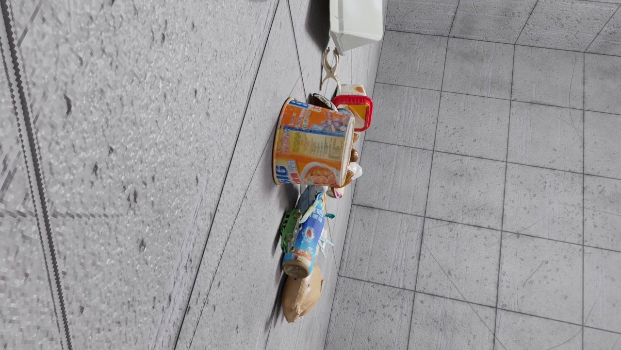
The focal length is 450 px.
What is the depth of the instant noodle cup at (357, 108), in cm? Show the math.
Edges: (341, 86), (370, 124)
Physical size ≈ 13.9 cm
Apparent size = sqrt((370 - 341)^2 + (124 - 86)^2) = 48 px
Distance = focal length * physical size / apparent size = 450 * 13.9 / 48 = 130.3 cm
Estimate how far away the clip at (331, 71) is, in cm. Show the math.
Edges: (338, 52), (337, 90)
Physical size ≈ 8.7 cm
Apparent size = sqrt((338 - 337)^2 + (90 - 52)^2) = 38 px
Distance = focal length * physical size / apparent size = 450 * 8.7 / 38 = 103.0 cm
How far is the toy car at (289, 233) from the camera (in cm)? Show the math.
Edges: (296, 209), (283, 252)
Physical size ≈ 8.7 cm
Apparent size = sqrt((296 - 283)^2 + (252 - 209)^2) = 45 px
Distance = focal length * physical size / apparent size = 450 * 8.7 / 45 = 87.0 cm
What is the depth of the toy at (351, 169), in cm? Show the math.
Edges: (357, 133), (328, 196)
Physical size ≈ 20.3 cm
Apparent size = sqrt((357 - 328)^2 + (196 - 133)^2) = 69 px
Distance = focal length * physical size / apparent size = 450 * 20.3 / 69 = 132.4 cm
